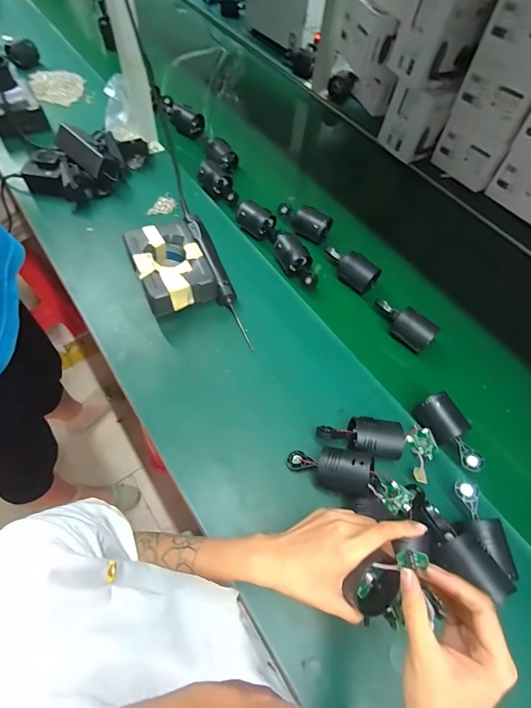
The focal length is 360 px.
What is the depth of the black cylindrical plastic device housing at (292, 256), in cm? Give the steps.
Opposite edges: (277, 232), (313, 287)
Actual size parallel to the image plane ≈ 12.5 cm
Size in the image = √((313 - 277)² + (287 - 232)²) = 66 px
Distance = focal length × actual size / size in the image = 360 × 12.5 / 66 = 68.2 cm
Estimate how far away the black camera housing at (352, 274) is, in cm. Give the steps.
Opposite edges: (326, 248), (373, 285)
Actual size parallel to the image plane ≈ 11.5 cm
Size in the image = √((373 - 326)² + (285 - 248)²) = 60 px
Distance = focal length × actual size / size in the image = 360 × 11.5 / 60 = 69.0 cm
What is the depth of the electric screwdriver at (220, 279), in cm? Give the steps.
Opposite edges: (198, 217), (251, 351)
Actual size parallel to the image plane ≈ 25.4 cm
Size in the image = √((251 - 198)² + (351 - 217)²) = 144 px
Distance = focal length × actual size / size in the image = 360 × 25.4 / 144 = 63.5 cm
